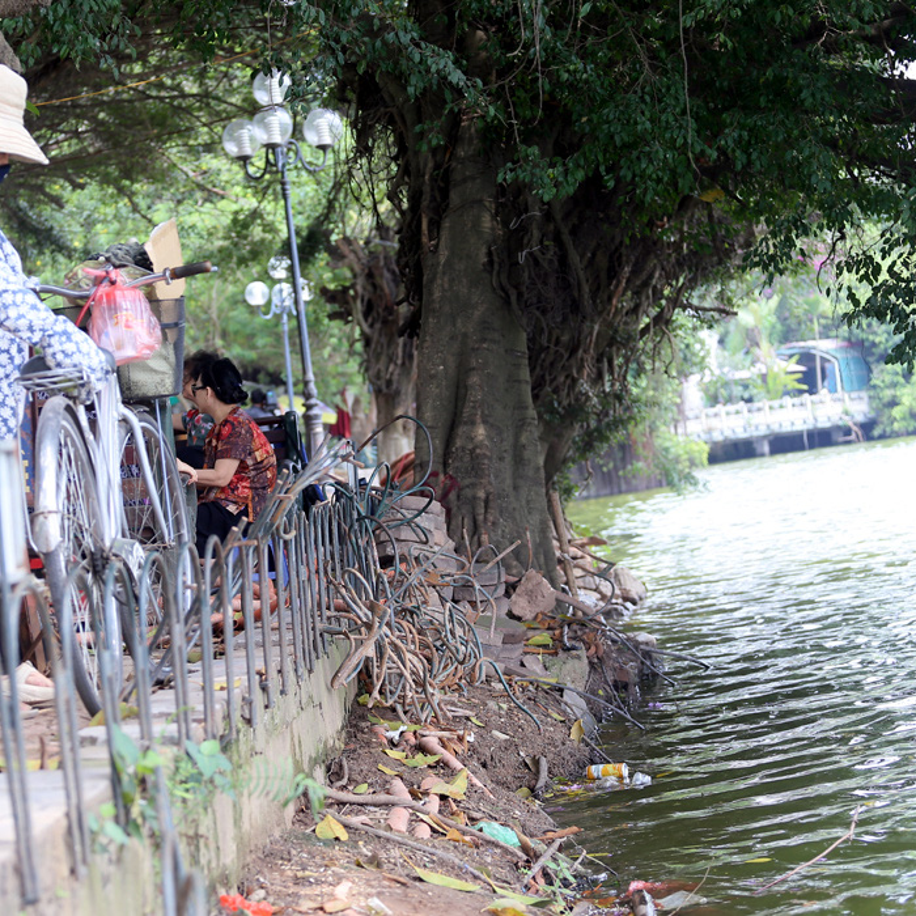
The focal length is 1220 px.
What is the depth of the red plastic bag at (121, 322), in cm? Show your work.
Edge pixels: (94, 291), (156, 350)
Real span ≈ 27.4 cm
Span in the image = sqrt((156 - 94)^2 + (350 - 291)^2) = 86 px
Distance = focal length * real span / span in the image = 1220 * 27.4 / 86 = 388.7 cm
